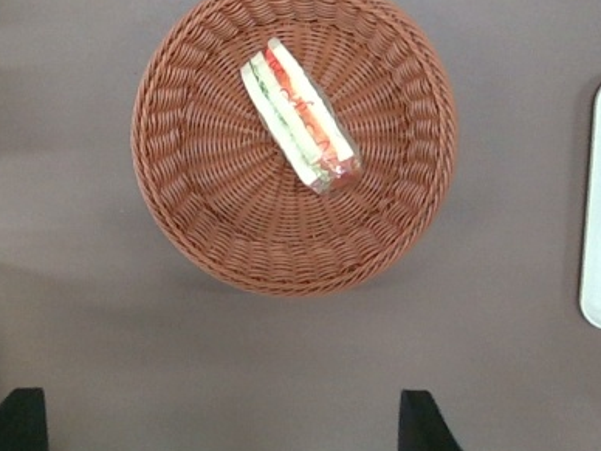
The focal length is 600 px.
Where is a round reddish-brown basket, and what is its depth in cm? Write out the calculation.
Pixel: (178, 191)
Edges: (179, 249), (409, 19)
Size in pixels = sqrt((409 - 179)^2 + (249 - 19)^2) = 325 px
Physical size ≈ 29.2 cm
Distance = focal length * physical size / size in pixels = 600 * 29.2 / 325 = 53.9 cm
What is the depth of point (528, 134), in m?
0.589
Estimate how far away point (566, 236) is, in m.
0.610
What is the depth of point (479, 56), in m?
0.574
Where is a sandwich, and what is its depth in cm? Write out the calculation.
Pixel: (302, 118)
Edges: (269, 133), (324, 97)
Size in pixels = sqrt((324 - 269)^2 + (133 - 97)^2) = 66 px
Physical size ≈ 5.3 cm
Distance = focal length * physical size / size in pixels = 600 * 5.3 / 66 = 48.2 cm
